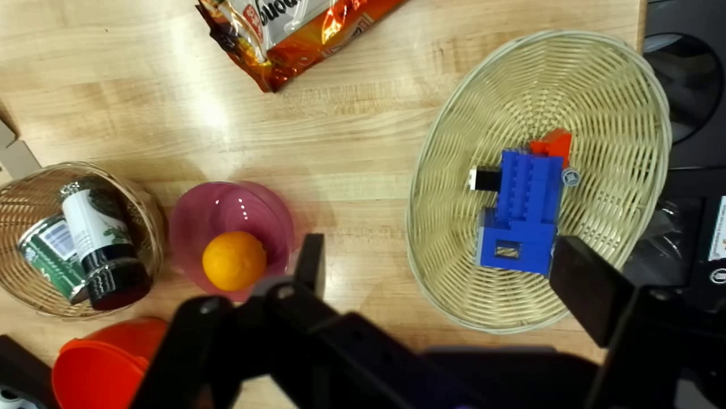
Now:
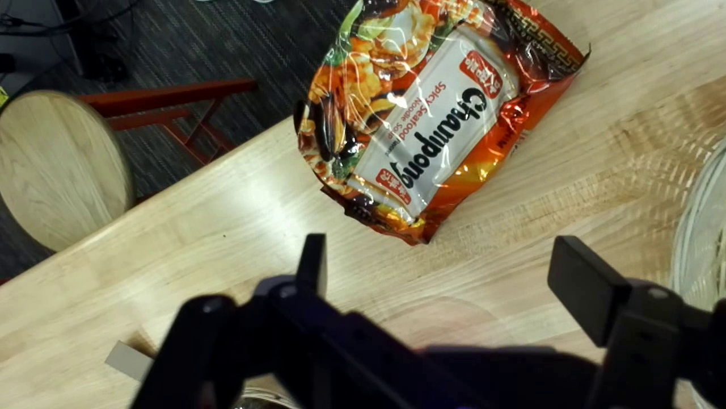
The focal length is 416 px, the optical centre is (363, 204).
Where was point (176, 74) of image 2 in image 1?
out of view
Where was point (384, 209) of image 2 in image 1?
[244, 45]
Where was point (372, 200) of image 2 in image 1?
[236, 32]
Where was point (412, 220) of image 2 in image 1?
[262, 59]
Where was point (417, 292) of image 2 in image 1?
[258, 135]
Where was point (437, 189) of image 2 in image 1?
[285, 36]
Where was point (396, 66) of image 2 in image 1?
out of view
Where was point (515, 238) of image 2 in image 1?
[343, 112]
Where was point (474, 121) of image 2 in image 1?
out of view
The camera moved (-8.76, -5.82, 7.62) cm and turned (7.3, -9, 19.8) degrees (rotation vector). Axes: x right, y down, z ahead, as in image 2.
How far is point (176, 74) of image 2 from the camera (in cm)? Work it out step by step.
Match in image 1: out of view, so can't triangulate
Depth ≈ 141.0 cm
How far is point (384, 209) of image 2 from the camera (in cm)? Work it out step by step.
Match in image 1: (244, 45)
Lens distortion: small
Without the rotation = (244, 45) rotated by (-7.3, 9, -19.8) degrees = (279, 142)
Parallax in x = 279 - 384 = -105 px
Pixels from centre = 279 - 363 = -84 px
Depth = (focal length × move right - pixels from centre × move ahead) / parallax = (416 × (-8.76) - (-84) × 7.62) / (-105) = (-3644.16 - (-640.08)) / (-105) = -3004.08 / (-105) = 28.6 cm
